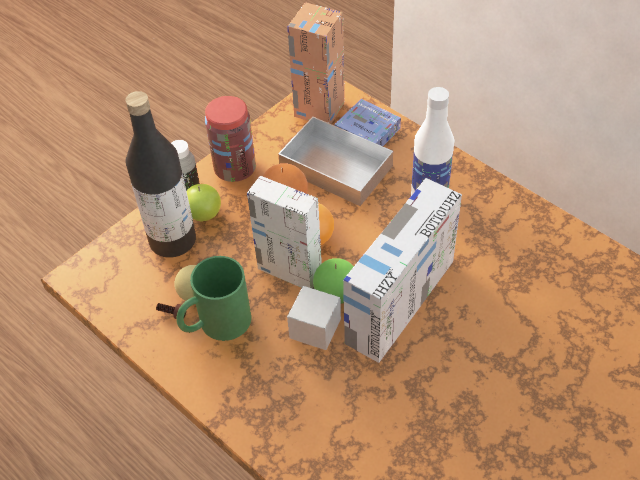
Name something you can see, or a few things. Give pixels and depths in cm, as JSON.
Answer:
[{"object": "box", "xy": [317, 62], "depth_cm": 150.5}, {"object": "tray", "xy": [337, 160], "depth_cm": 155.6}]

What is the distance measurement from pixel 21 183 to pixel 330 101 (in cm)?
156.8

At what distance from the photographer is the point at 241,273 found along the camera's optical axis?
130.0cm

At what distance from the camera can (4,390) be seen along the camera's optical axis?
2370 mm

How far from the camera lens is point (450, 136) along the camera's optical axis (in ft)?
4.50

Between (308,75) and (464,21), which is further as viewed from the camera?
(464,21)

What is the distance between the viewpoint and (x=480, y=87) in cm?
176.6

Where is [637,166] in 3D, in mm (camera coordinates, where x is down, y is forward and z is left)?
(-129, 1605, -557)

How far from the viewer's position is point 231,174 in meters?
1.51

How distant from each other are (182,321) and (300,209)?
23.1 cm

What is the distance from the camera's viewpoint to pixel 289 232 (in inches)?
51.19

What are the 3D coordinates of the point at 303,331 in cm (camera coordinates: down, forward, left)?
(13.1, 130.8, 2.4)

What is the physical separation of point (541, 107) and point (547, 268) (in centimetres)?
40.5

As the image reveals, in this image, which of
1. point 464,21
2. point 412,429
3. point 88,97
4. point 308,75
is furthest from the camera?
point 88,97

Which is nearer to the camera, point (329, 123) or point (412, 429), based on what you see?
point (412, 429)

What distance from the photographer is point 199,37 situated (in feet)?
10.62

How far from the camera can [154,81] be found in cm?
310.0

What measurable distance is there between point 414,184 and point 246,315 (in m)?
0.35
